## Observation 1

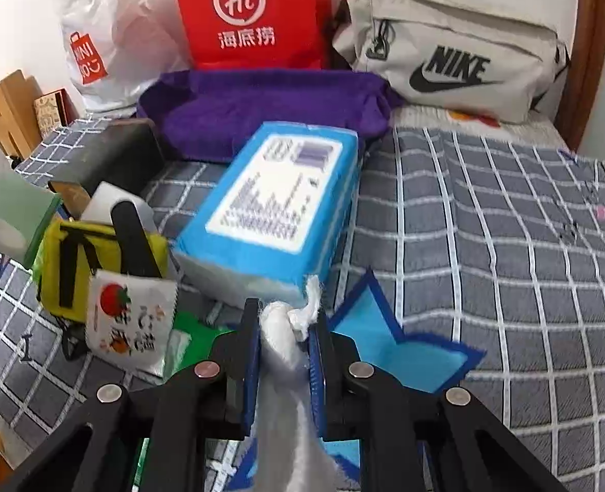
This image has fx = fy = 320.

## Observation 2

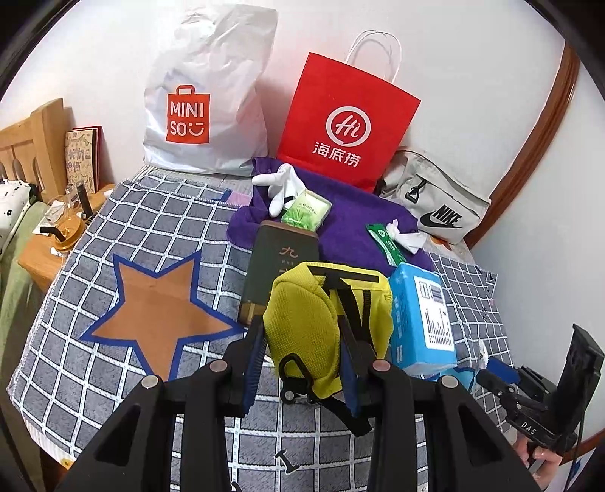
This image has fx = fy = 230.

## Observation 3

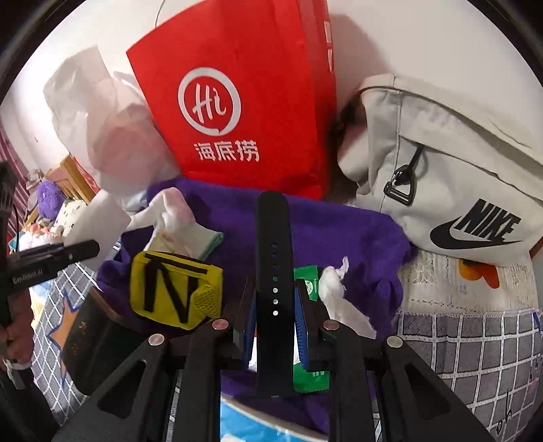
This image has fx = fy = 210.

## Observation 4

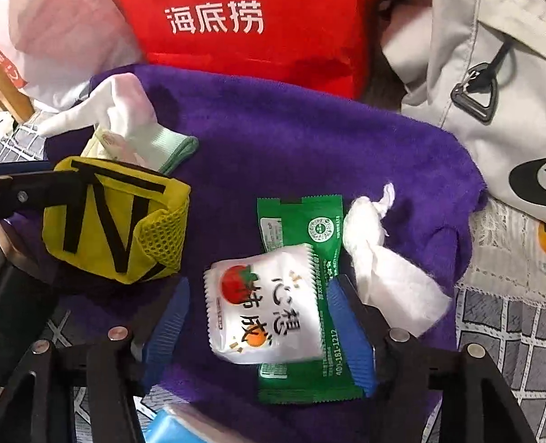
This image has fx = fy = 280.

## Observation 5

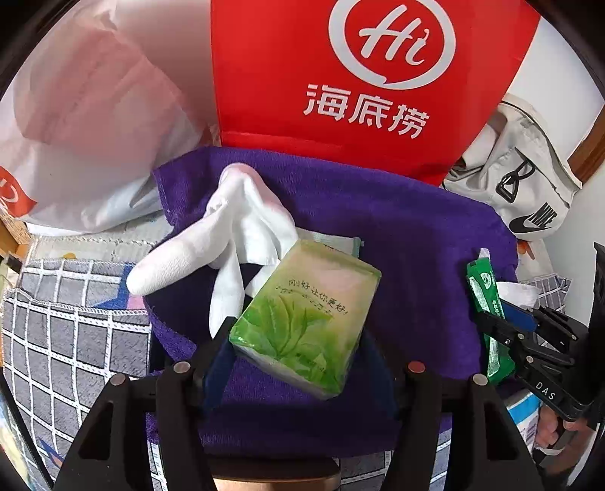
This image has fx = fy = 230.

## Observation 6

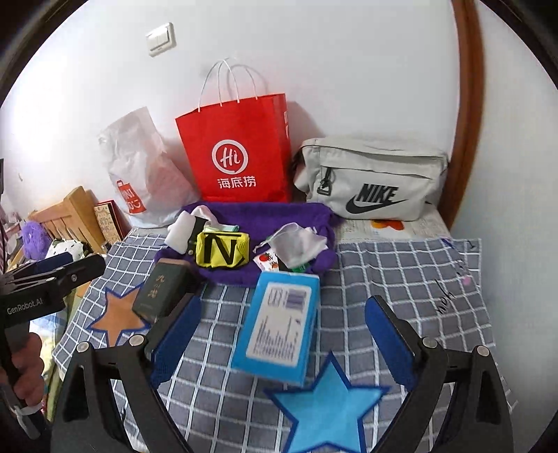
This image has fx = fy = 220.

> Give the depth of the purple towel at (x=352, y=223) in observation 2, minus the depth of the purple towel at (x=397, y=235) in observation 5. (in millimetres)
242 mm
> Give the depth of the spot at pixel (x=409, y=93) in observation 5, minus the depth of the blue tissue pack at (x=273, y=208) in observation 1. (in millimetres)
-85 mm
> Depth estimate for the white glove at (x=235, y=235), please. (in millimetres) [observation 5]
134 mm
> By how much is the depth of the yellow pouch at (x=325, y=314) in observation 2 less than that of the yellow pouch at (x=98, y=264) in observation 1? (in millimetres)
91 mm
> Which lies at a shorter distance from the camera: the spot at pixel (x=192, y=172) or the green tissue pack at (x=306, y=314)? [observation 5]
the green tissue pack at (x=306, y=314)
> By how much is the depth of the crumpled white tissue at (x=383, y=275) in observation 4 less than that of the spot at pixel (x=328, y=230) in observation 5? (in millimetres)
57 mm
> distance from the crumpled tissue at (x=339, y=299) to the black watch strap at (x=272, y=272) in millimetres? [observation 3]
93 mm
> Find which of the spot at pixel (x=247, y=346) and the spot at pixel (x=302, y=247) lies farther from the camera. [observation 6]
the spot at pixel (x=302, y=247)
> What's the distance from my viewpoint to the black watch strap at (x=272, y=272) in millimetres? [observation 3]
109 mm
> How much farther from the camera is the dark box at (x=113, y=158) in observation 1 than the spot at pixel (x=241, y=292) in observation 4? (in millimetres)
117 mm
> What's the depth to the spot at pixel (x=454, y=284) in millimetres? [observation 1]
206 mm
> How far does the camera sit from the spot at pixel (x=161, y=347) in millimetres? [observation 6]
66 mm
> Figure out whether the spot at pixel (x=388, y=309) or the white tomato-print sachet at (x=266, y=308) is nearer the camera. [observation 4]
the spot at pixel (x=388, y=309)
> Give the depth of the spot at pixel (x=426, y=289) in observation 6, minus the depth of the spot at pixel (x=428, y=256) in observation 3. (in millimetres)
117 mm
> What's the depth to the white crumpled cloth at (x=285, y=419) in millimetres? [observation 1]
96 mm
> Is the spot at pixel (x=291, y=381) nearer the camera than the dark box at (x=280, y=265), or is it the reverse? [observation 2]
the spot at pixel (x=291, y=381)
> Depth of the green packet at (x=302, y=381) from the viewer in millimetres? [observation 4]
129 mm
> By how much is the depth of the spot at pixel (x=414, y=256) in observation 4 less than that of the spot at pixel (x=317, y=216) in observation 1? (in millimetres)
48 mm
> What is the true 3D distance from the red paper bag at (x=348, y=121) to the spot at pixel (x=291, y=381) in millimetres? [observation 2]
428 mm
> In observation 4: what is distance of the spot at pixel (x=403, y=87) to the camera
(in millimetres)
218 mm
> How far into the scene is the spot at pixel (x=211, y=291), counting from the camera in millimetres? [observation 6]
375 mm
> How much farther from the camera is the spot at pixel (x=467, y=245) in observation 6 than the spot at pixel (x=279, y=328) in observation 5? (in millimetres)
273 mm
